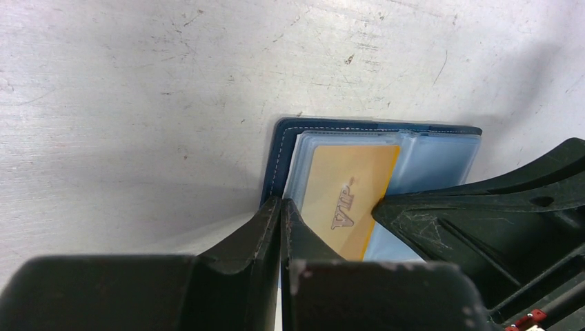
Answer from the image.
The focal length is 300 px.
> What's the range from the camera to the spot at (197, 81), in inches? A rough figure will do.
4 inches from the camera.
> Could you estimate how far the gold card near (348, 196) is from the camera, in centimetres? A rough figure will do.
It's roughly 16 centimetres from the lens.
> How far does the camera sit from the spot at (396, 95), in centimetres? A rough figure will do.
That's 16 centimetres.
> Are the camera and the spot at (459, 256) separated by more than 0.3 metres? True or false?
False.
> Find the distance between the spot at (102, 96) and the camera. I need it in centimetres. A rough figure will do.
The camera is 10 centimetres from the spot at (102, 96).
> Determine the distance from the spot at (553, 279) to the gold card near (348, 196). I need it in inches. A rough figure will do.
Somewhere around 4 inches.
